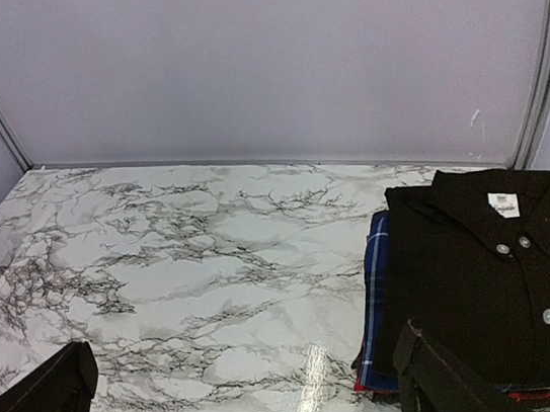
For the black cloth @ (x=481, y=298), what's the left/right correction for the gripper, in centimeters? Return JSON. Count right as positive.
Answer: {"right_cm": 19}
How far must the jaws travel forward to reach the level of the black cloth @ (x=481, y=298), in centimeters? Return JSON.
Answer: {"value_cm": 9}
